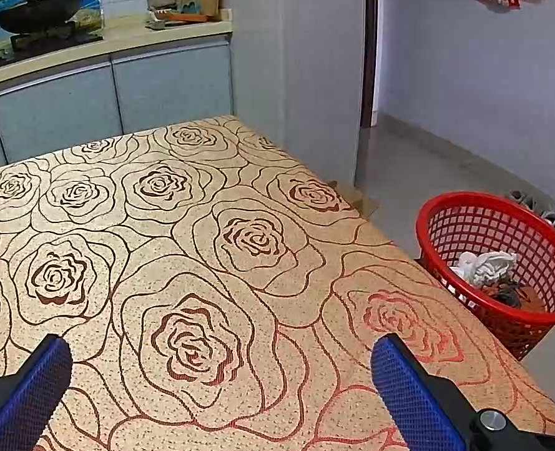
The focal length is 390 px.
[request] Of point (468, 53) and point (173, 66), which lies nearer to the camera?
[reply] Point (173, 66).
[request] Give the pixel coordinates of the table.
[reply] (157, 226)
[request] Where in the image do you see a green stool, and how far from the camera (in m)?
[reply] Not in view.
